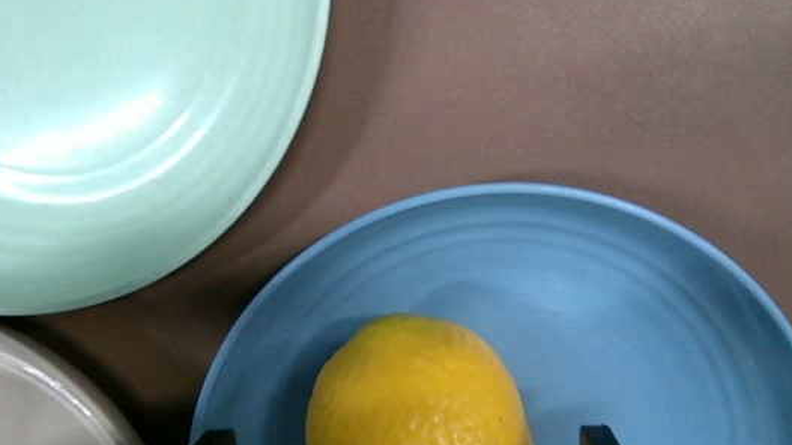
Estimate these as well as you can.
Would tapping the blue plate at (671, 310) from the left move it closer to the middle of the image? no
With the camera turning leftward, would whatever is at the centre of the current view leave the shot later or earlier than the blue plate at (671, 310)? later
